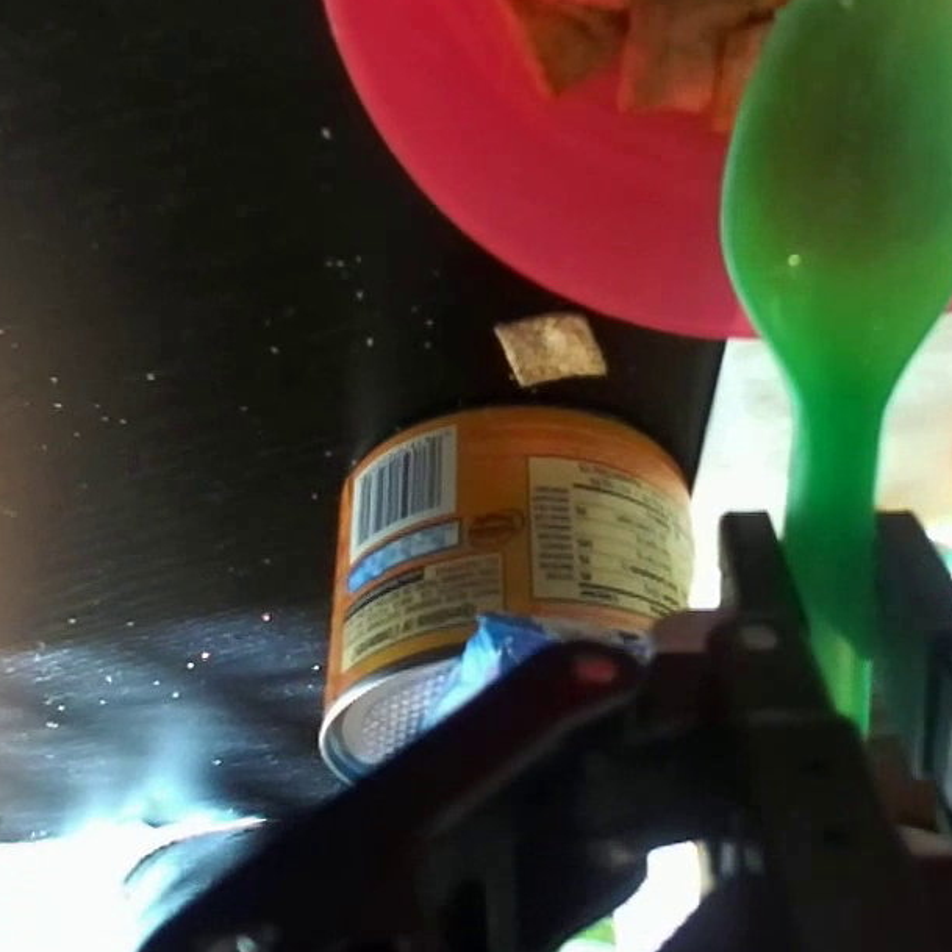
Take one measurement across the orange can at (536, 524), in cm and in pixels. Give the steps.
Real span ~ 8.4 cm
Edges: (329, 626), (672, 459)
Span in pixels = sqrt((672 - 329)**2 + (626 - 459)**2) = 381 px
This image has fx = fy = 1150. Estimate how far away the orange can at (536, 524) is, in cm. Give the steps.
Depth = focal length * real span / span in pixels = 1150 * 8.4 / 381 = 25.4 cm
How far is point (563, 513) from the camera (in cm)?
23.5
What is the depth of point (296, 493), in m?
0.276
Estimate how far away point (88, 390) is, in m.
0.242
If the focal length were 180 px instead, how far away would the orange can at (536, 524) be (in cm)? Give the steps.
Depth = focal length * real span / span in pixels = 180 * 8.4 / 381 = 4.0 cm
